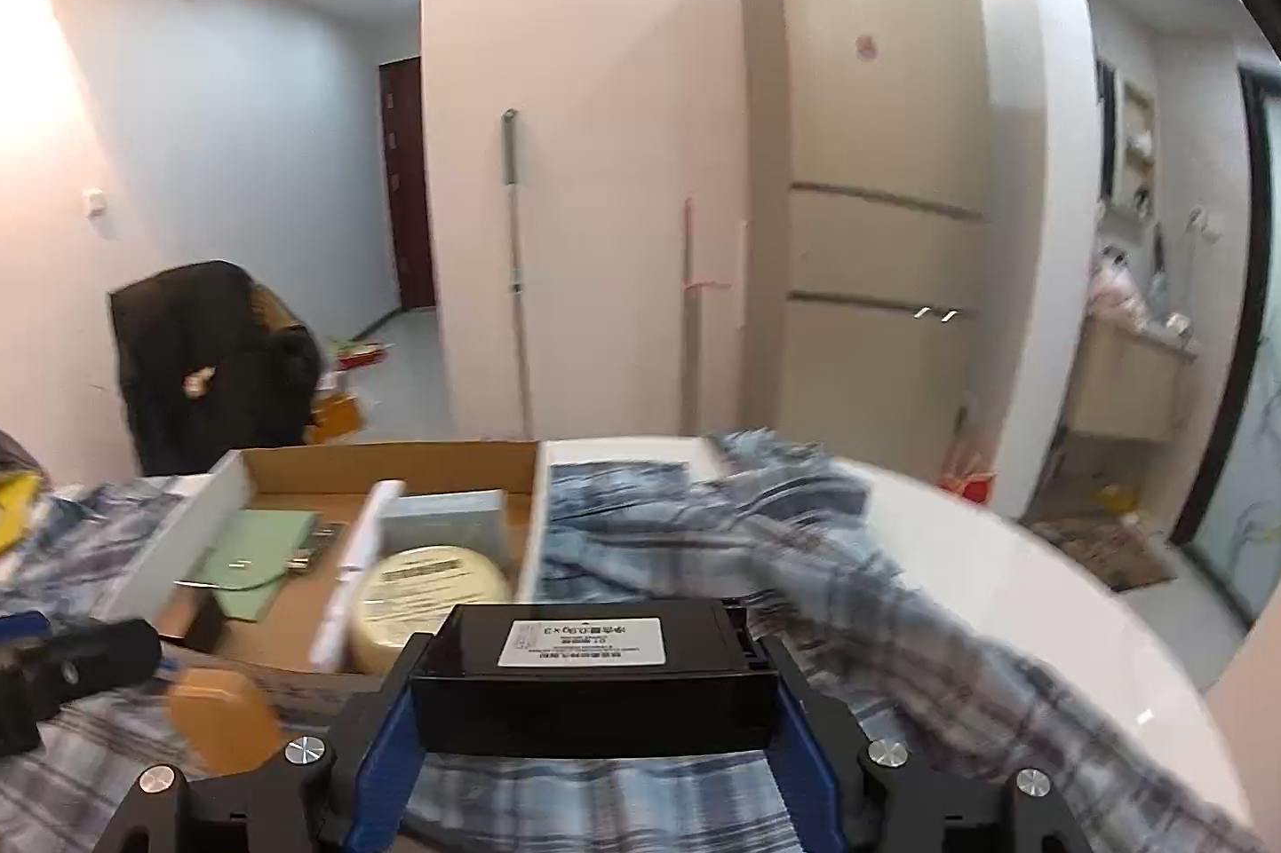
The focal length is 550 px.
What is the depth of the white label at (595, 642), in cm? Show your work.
Physical size ≈ 3.1 cm
Endpoints: (505, 645), (662, 641)
Apparent size = √((662 - 505)² + (645 - 641)²) = 157 px
Distance from the camera = focal length · physical size / apparent size = 550 · 3.1 / 157 = 10.9 cm
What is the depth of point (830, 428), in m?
1.25
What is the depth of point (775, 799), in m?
0.18
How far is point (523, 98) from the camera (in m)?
1.25
